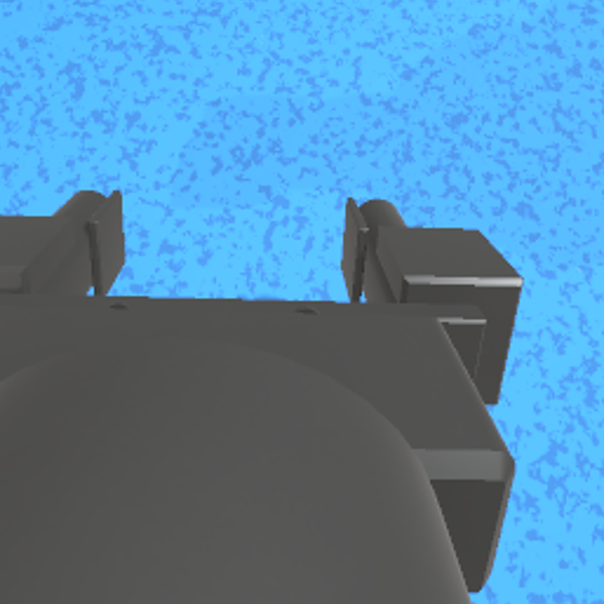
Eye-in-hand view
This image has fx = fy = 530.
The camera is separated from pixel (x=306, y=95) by 20.1 centimeters.
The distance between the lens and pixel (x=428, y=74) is 20.6 centimeters.
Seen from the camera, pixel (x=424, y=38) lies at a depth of 20.8 centimeters.
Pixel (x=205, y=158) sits 19.4 centimeters from the camera.
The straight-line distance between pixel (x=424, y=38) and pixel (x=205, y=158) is 10.6 centimeters.
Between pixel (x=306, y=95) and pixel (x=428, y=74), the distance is 5.2 centimeters.
